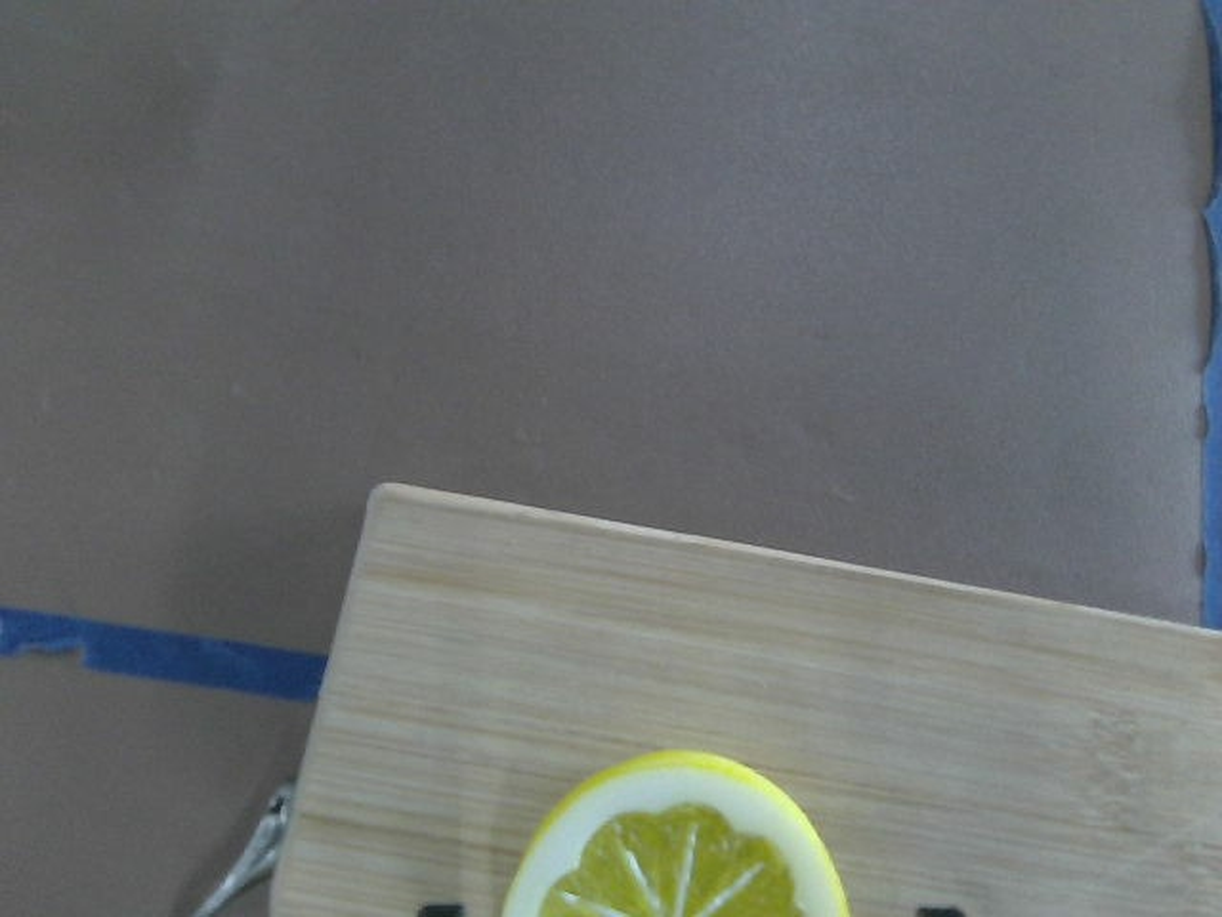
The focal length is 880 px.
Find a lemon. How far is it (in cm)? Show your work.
Pixel: (673, 831)
Opposite edges: (537, 833), (816, 833)
Span in the image = 816 − 537 = 279 px
True span ≈ 5.0 cm
Distance = focal length × true span ÷ span in the image = 880 × 5.0 ÷ 279 = 15.8 cm
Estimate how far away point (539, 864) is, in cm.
15.6
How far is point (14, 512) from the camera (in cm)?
19.6
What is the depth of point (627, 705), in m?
0.175
